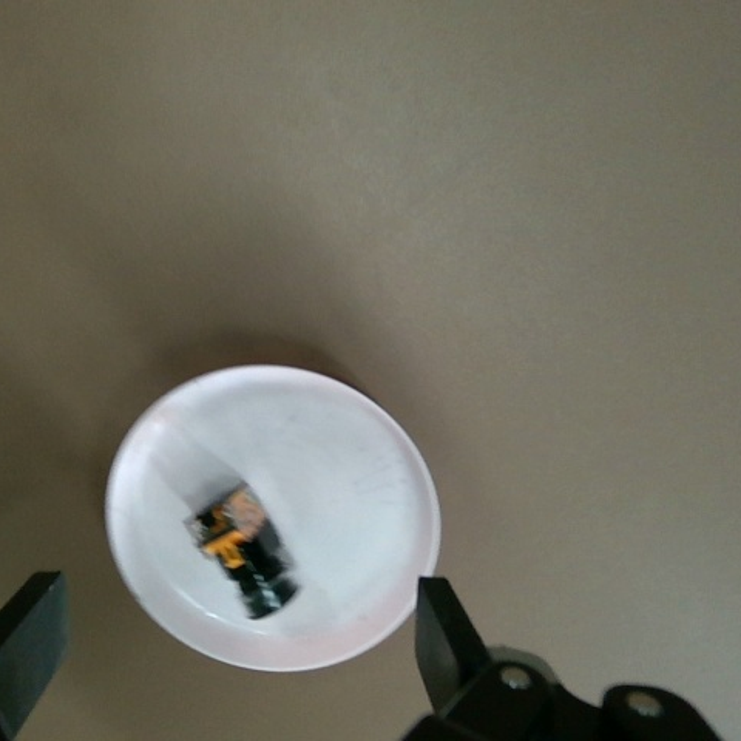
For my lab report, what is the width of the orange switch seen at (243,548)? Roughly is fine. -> 4 cm
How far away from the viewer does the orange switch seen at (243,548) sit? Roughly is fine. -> 32 cm
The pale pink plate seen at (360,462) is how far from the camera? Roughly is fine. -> 34 cm
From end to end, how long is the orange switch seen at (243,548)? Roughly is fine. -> 7 cm
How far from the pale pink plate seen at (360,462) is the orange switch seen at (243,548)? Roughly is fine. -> 8 cm
